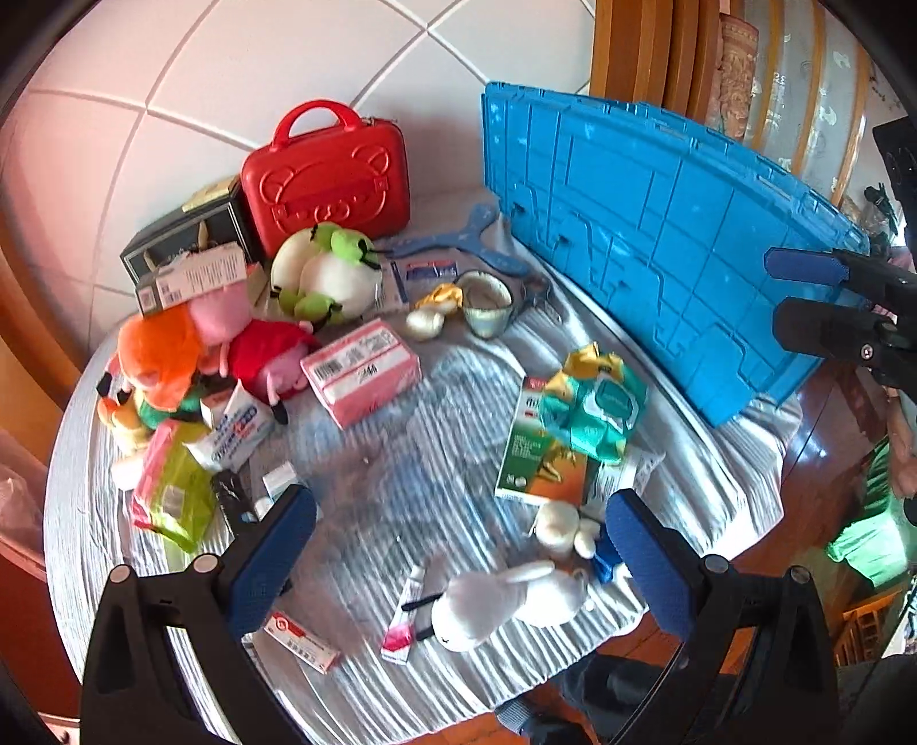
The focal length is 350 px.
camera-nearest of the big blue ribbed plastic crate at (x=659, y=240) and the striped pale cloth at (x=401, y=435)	big blue ribbed plastic crate
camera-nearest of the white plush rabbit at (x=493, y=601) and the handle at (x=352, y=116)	white plush rabbit
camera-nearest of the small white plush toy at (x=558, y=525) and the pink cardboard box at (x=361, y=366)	small white plush toy
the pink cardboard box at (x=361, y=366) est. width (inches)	4.6
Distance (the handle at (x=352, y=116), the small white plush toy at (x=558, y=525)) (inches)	26.2
